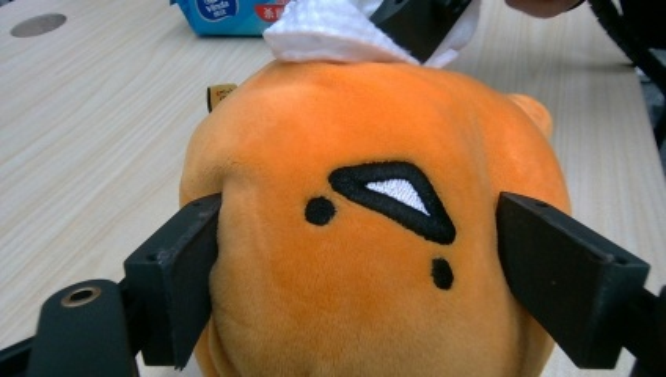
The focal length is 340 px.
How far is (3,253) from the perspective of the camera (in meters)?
0.170

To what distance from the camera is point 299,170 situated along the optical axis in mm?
73

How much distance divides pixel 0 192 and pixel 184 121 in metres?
0.109

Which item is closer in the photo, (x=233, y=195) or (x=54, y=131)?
(x=233, y=195)

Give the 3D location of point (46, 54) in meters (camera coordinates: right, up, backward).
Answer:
(-0.251, 0.118, -0.297)

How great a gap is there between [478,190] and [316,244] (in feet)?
0.130

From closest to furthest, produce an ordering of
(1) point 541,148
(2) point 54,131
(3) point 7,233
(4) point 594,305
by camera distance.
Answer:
(4) point 594,305
(1) point 541,148
(3) point 7,233
(2) point 54,131

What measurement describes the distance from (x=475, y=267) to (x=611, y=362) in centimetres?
2.7

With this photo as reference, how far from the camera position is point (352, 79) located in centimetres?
9.3

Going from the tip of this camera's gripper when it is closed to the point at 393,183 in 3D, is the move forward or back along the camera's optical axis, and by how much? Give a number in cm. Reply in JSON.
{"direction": "back", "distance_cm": 4.0}

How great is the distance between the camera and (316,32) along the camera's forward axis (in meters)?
0.098

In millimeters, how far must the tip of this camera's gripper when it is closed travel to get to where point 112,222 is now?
142

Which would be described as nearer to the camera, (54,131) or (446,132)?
(446,132)

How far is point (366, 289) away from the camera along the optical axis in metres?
0.069

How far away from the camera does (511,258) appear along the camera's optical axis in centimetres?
7.9

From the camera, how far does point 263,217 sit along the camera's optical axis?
73 millimetres

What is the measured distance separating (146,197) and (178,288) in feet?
0.486

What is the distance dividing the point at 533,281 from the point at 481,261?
0.45 inches

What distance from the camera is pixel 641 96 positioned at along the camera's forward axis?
0.221 metres

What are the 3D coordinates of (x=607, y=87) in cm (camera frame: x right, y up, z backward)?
(18.5, 6.9, -22.9)

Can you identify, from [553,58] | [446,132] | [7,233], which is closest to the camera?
[446,132]

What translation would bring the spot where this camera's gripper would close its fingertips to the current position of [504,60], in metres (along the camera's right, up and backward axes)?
(0.120, 0.104, -0.142)

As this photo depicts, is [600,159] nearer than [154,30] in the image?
Yes

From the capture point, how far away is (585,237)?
0.206ft

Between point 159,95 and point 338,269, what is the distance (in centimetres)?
23.6

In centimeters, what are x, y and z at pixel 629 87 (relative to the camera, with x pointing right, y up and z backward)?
(19.9, 6.8, -22.8)

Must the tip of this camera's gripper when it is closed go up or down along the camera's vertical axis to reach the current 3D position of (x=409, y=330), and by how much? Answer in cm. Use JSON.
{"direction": "down", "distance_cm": 2.1}
